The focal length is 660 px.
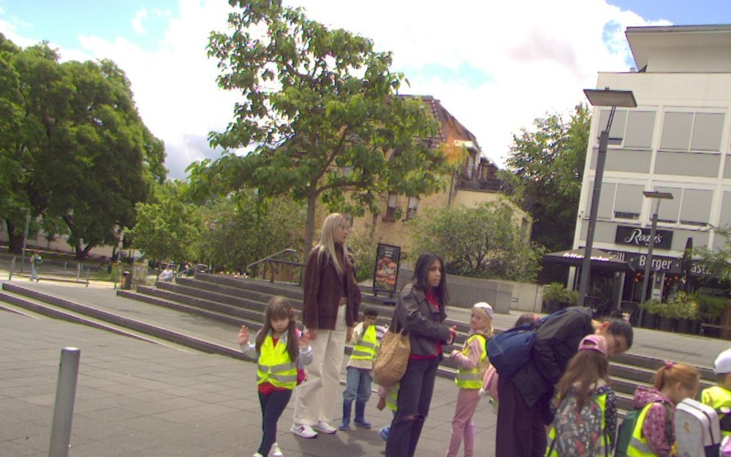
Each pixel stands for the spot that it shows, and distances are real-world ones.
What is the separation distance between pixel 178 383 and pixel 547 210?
3813 cm

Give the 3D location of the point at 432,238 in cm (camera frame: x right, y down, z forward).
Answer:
(312, 44, 3055)

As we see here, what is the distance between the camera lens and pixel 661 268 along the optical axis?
94.9 ft

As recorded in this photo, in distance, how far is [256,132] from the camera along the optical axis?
52.8 ft

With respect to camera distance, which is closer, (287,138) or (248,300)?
(248,300)

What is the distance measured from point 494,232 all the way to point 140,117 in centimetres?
4517

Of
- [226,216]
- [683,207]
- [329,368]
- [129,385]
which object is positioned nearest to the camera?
[329,368]

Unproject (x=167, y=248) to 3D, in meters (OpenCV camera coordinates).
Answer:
(-11.58, 1.28, 40.75)

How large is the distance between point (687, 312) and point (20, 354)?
22591 mm

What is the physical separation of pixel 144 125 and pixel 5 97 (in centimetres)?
1670

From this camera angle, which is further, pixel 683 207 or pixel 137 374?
pixel 683 207

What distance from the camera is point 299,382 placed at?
4.64 meters

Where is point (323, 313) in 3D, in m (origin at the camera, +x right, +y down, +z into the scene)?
(-0.34, 0.68, 5.48)

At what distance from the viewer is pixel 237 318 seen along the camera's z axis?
1307cm

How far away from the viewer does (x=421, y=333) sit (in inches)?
178

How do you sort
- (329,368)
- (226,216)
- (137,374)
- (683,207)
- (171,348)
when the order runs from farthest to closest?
(226,216) → (683,207) → (171,348) → (137,374) → (329,368)

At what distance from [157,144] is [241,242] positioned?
3669 centimetres

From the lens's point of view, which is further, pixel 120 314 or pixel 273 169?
pixel 273 169

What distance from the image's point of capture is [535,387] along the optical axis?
11.6 feet

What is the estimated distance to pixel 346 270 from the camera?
571cm

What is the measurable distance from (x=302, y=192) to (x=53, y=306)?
6442 mm

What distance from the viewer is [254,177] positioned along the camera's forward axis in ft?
49.3

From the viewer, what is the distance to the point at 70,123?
61.4 metres
